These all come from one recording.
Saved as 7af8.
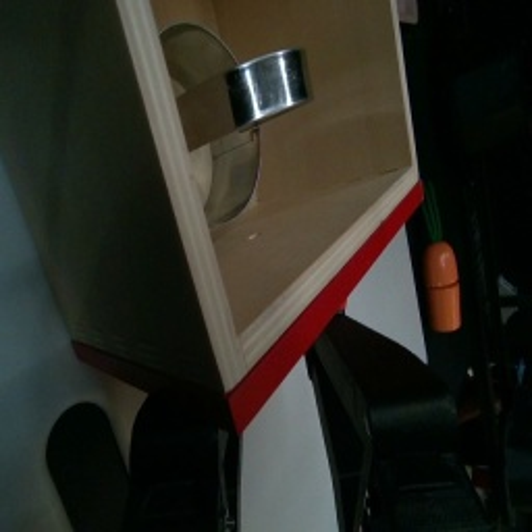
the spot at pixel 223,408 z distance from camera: 6.5 cm.
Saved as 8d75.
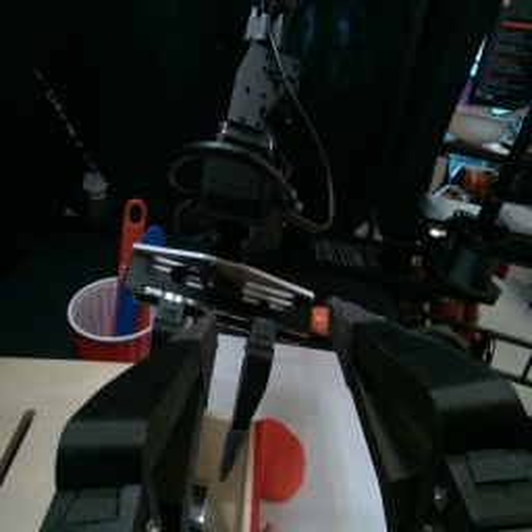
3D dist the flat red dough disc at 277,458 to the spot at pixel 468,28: 74.9 cm.
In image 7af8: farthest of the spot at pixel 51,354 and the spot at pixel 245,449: The spot at pixel 245,449.
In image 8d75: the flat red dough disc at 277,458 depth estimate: 32.7 cm.
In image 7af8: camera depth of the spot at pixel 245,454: 15.5 cm.
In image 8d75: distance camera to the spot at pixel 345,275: 64.2 cm.
